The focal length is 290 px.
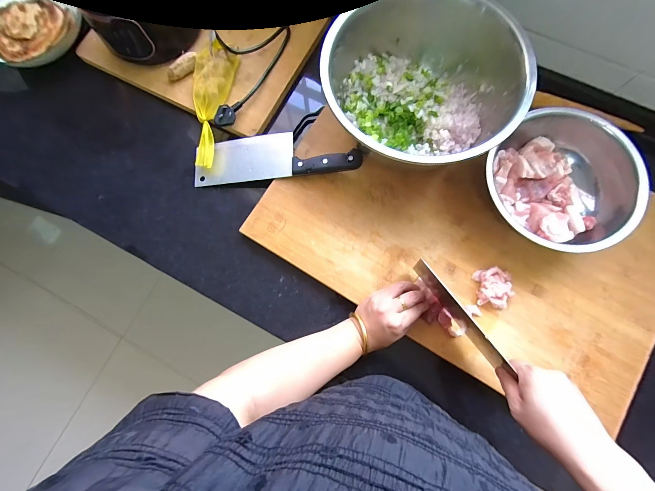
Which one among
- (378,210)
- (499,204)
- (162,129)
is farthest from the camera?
(162,129)

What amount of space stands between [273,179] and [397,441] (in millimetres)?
400

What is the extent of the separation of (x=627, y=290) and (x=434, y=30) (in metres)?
0.477

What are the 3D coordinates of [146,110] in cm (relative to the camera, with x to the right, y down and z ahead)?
(-33.2, -24.7, 53.8)

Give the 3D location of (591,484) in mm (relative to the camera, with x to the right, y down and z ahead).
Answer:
(217, 198, 243)

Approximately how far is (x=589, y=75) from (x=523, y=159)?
0.640 ft

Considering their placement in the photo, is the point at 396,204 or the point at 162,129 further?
the point at 162,129

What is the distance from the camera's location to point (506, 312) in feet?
1.386

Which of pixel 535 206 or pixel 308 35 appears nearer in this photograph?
pixel 535 206

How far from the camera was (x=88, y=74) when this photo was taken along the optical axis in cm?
54.9

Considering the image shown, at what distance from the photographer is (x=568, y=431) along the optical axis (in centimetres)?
26.5

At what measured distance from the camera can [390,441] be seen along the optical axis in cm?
17.8

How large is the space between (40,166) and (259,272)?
435 millimetres

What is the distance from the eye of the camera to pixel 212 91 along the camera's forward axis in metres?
0.499

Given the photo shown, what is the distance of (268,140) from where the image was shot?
0.494 m

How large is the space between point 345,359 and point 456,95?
1.434ft

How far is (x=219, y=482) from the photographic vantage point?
5.94 inches

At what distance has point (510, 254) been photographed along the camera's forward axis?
440mm

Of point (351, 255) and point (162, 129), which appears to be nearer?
point (351, 255)

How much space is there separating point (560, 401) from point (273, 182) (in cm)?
44.7

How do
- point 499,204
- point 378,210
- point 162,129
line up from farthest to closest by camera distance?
point 162,129 → point 378,210 → point 499,204

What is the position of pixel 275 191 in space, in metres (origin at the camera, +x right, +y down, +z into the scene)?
(-0.085, -0.088, 0.479)

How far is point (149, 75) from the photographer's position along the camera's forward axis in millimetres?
530
